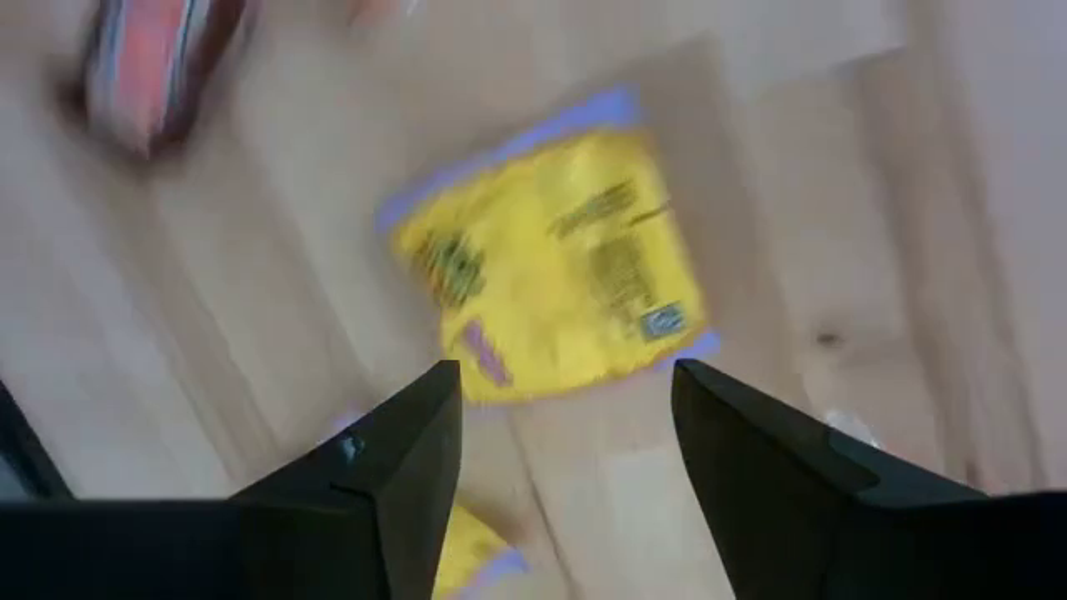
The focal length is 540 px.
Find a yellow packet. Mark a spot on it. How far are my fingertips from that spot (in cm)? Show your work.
Where the fingertips would meet: pixel (583, 390), depth: about 10.9 cm
Yellow packet: pixel (554, 265), depth: about 15.6 cm
Ahead = object depth - fingertip depth = 15.6 - 10.9 = 4.7 cm
Right of the fingertips: about -0.4 cm
Down from the fingertips: about -2.8 cm
Distance = sqrt(ahead^2 + right^2 + down^2) = sqrt(4.7^2 + (-0.4)^2 + (-2.8)^2) = 5.5 cm
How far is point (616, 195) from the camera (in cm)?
15.2
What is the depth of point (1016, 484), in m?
0.164
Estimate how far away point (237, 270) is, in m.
0.180
